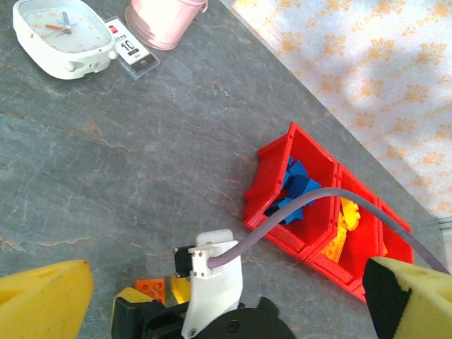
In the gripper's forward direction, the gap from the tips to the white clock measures 11.0 inches.
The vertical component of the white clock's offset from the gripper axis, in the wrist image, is 2.9 inches up.
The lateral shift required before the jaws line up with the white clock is 7.5 inches to the left.
